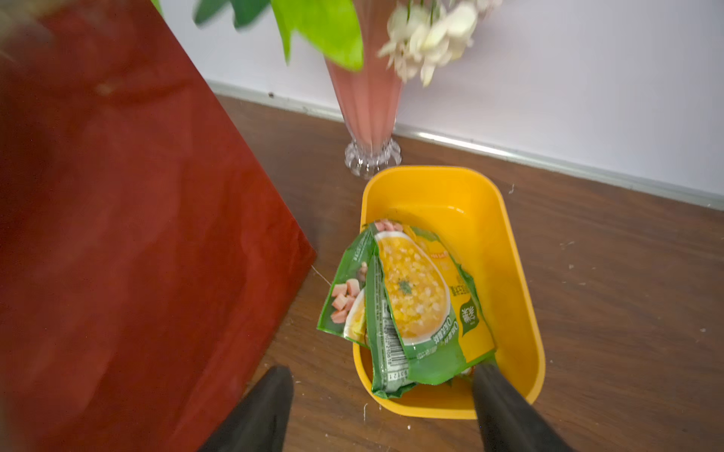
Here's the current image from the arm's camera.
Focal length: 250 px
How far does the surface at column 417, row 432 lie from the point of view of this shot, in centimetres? around 24.9cm
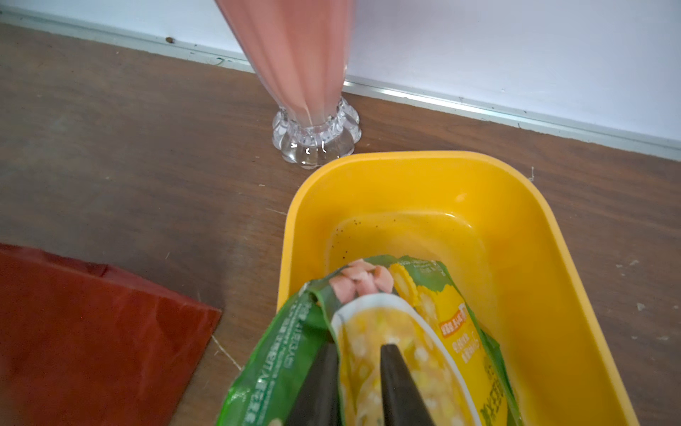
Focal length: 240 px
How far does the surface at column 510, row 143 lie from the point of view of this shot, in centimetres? around 26.8cm
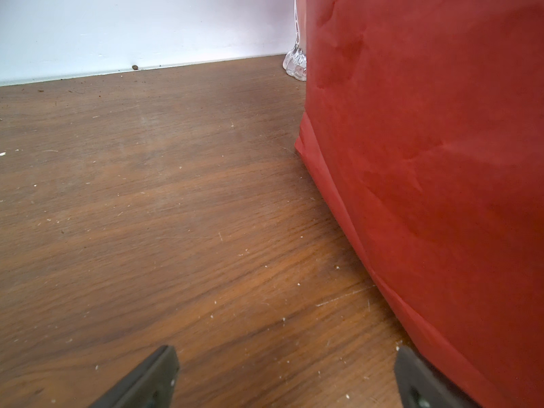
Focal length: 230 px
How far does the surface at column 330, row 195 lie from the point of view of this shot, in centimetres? around 19.3cm
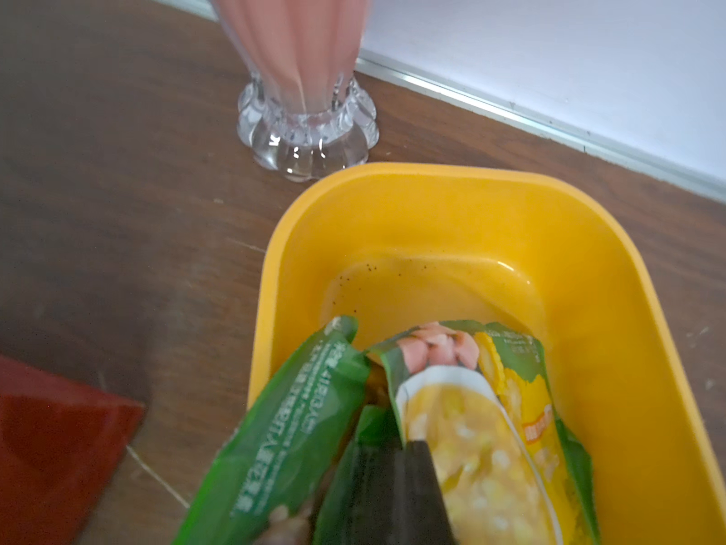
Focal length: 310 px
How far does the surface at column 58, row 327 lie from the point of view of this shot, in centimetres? around 16.4cm
